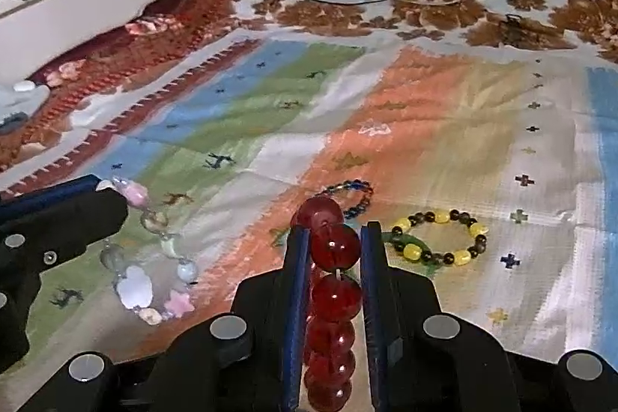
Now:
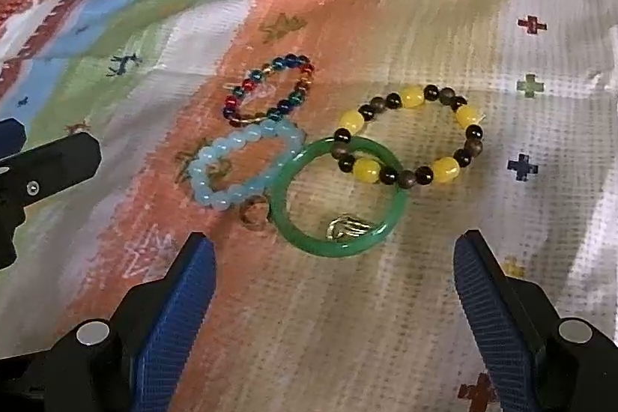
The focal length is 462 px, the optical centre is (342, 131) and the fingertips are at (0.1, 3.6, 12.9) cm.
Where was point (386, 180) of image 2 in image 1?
[424, 258]
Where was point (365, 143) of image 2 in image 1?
[411, 238]
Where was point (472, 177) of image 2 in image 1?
[477, 264]
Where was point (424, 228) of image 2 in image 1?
[446, 289]
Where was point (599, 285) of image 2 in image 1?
[554, 326]
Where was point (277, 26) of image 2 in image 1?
[345, 160]
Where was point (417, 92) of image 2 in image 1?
[445, 213]
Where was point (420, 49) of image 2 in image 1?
[448, 188]
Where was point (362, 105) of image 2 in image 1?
[410, 216]
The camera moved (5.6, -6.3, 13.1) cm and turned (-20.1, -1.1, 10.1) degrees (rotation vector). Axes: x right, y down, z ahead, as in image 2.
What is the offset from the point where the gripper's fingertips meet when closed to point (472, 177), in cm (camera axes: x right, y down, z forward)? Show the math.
Same point in image 1: (477, 264)
Lens distortion: too large to triangulate
Estimated depth: about 23.1 cm
Right of the camera: about 6.7 cm
Down from the camera: about 2.4 cm
From the fingertips = (right, down, depth) - fingertips = (6.7, 2.4, 23.1) - (0.1, 3.6, 12.9) = (6.6, -1.2, 10.2) cm
Between the fingers? no
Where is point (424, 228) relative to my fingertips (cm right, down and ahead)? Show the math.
Same point in image 1: (446, 289)
Lens distortion: too large to triangulate
Estimated depth: about 22.2 cm
Right of the camera: about 4.1 cm
Down from the camera: about 4.8 cm
From the fingertips = (right, down, depth) - fingertips = (4.1, 4.8, 22.2) - (0.1, 3.6, 12.9) = (4.0, 1.2, 9.3) cm
Between the fingers? no
